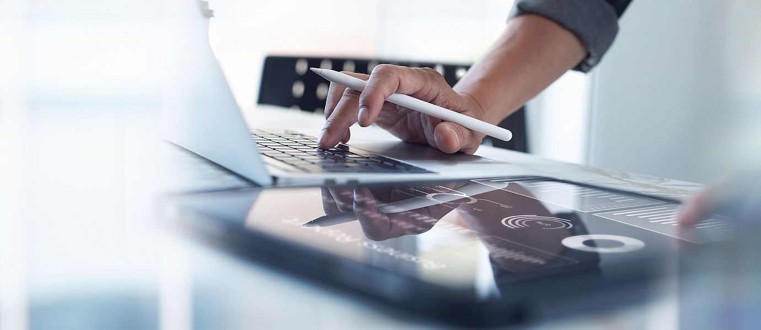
Estimate the physical length of the tablet from the picture. Answer in metres.
0.260m
Quick question, how long is the white stylus near <420, 106>? Answer in metres.
0.157m
Where along the depth axis is the tablet, counting from the camera? Answer in metres.
0.438m
Tell me the distance from the camera to the laptop keyboard. Answer in metres.
0.645m
